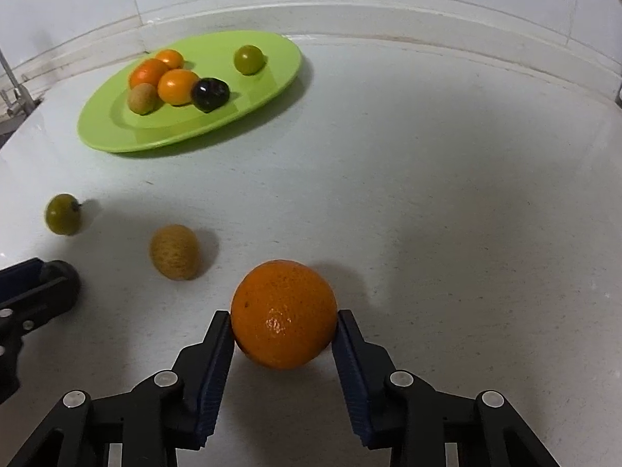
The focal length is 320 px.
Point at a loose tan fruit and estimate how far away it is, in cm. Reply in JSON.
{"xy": [174, 252], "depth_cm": 14.4}
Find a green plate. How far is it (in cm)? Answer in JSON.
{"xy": [268, 84], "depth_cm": 23.2}
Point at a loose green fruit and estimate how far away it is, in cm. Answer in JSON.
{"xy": [62, 214], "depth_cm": 17.2}
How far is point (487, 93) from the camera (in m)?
0.237
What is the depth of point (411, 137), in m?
0.204
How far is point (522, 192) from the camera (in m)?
0.167
